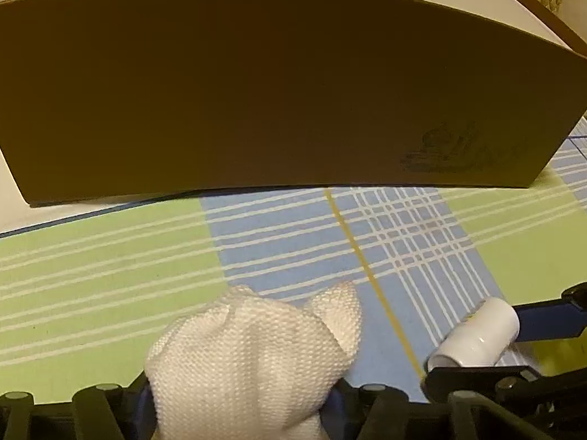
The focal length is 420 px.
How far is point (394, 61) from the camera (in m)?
0.15
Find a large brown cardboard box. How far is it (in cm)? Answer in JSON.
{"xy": [253, 94], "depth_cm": 16.6}
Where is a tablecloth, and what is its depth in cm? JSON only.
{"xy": [58, 271], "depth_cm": 19.0}
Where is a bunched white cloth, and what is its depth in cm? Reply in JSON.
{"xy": [253, 360], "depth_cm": 11.4}
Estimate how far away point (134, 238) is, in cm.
20.3
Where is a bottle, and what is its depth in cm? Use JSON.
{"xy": [475, 341], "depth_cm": 15.6}
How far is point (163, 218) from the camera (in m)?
0.21
